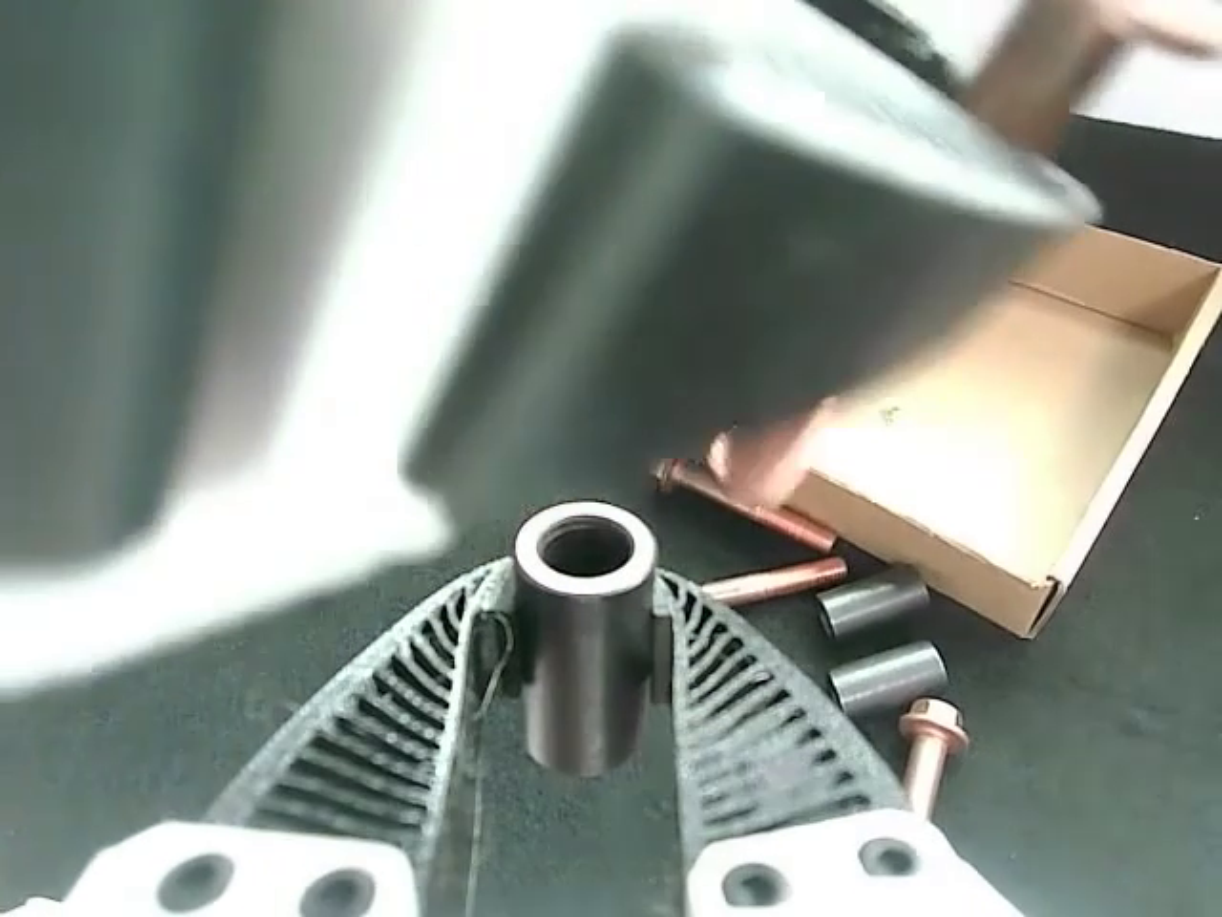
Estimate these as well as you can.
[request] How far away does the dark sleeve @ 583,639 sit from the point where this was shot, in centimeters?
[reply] 11.9 centimeters.
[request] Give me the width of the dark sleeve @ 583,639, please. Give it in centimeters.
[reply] 2.0 centimeters.
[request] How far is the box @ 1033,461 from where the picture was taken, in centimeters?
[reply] 33.9 centimeters.
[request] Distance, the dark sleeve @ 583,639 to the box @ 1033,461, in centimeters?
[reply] 27.9 centimeters.
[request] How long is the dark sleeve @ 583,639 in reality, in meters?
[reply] 0.043 meters.
